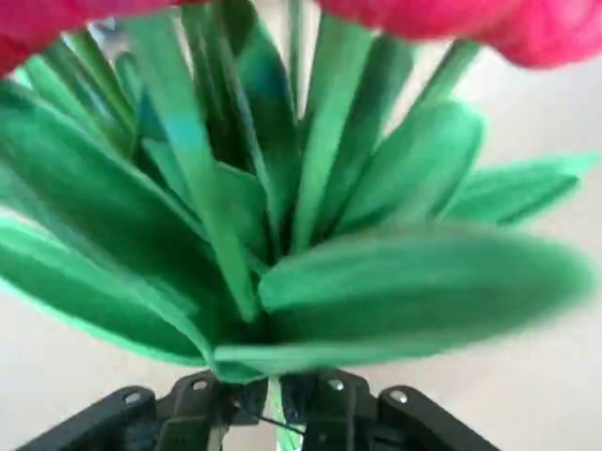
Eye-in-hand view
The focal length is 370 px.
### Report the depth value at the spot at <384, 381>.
Around 507 millimetres.

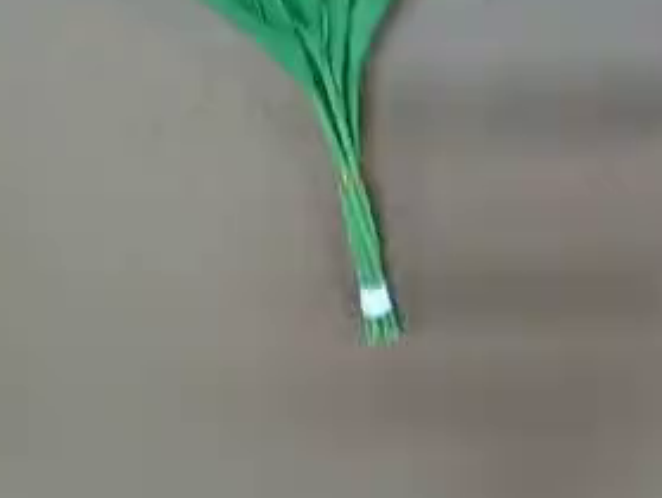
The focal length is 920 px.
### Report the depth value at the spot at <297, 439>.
Around 611 millimetres.

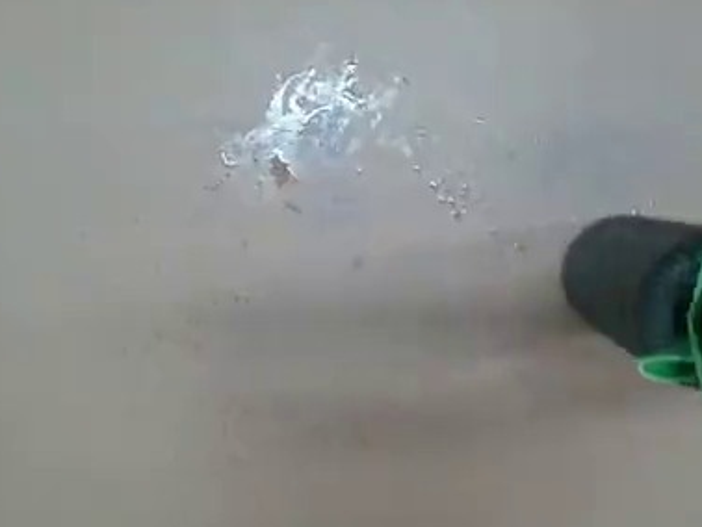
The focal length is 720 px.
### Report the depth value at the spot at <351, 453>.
Around 606 millimetres.

